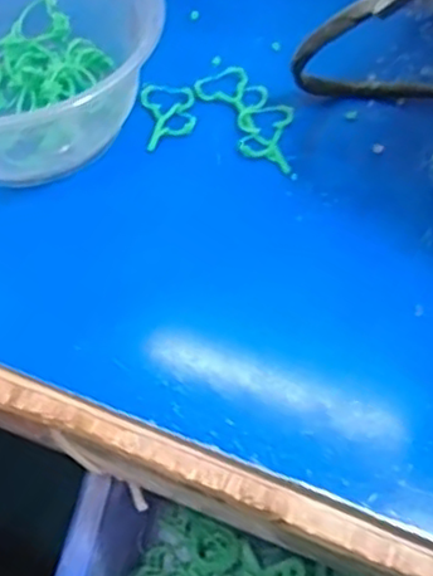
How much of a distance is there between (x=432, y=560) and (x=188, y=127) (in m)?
0.211

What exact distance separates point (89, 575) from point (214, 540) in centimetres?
7.2

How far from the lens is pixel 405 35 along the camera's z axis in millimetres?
408

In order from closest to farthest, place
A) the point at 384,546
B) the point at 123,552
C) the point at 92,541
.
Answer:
the point at 384,546 → the point at 92,541 → the point at 123,552

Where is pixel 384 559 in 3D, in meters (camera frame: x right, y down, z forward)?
(0.054, 0.087, 0.264)

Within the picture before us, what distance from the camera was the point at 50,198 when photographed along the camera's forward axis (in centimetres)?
36.3

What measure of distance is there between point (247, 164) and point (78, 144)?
79mm

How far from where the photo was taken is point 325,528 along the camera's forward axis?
0.269m

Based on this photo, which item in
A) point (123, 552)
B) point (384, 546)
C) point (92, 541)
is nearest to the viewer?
point (384, 546)

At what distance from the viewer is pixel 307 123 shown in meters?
0.371

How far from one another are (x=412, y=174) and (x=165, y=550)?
21.7 cm

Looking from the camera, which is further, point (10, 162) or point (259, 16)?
point (259, 16)

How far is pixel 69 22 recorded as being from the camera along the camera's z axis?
0.385m

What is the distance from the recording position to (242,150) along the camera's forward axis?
357mm

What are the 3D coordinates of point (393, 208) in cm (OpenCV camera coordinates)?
(7.7, -3.5, 34.3)

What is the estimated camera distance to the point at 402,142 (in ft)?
1.198

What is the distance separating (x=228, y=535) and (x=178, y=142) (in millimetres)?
189

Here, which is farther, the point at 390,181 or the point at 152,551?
the point at 152,551

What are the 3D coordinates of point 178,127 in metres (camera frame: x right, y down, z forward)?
(-0.018, -0.077, 0.368)

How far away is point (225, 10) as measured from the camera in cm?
42.5

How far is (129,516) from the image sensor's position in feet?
1.246

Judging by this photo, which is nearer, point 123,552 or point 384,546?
point 384,546

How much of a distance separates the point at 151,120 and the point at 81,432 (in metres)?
0.158
